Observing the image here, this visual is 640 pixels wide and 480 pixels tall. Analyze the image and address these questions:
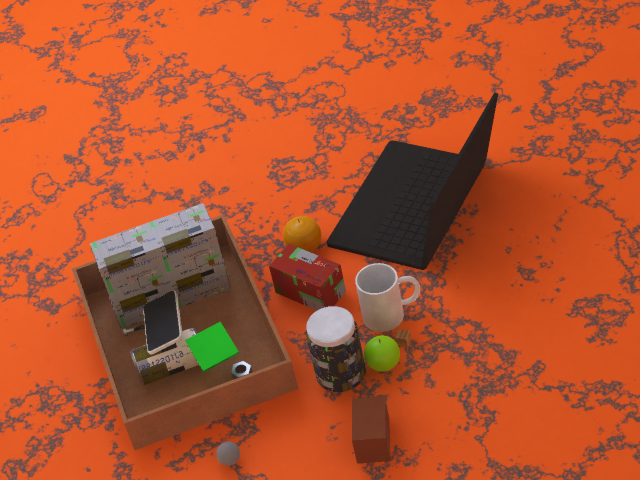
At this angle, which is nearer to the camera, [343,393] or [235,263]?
[343,393]

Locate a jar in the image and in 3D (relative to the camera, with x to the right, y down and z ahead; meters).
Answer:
(335, 349), at (0.026, 0.183, 2.603)

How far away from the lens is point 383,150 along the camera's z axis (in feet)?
10.12

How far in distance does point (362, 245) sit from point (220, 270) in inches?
10.68

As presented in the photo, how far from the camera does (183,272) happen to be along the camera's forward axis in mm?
2820

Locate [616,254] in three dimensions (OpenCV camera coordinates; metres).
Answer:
(0.534, 0.026, 2.813)

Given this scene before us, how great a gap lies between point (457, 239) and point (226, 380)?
0.51 m

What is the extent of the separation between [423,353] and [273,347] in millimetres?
270

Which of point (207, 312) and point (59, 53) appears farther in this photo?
point (59, 53)

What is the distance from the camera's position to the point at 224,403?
2.67m

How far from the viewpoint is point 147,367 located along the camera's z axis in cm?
272.0

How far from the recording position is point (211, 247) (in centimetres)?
280.0

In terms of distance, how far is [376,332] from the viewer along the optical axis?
109.07 inches

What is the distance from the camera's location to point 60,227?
10.130ft

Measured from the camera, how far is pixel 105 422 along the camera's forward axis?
2721 millimetres

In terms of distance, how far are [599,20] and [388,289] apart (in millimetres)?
924

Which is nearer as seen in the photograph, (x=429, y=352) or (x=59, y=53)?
(x=429, y=352)

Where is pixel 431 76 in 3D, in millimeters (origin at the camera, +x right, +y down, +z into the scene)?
(231, -339, 3237)
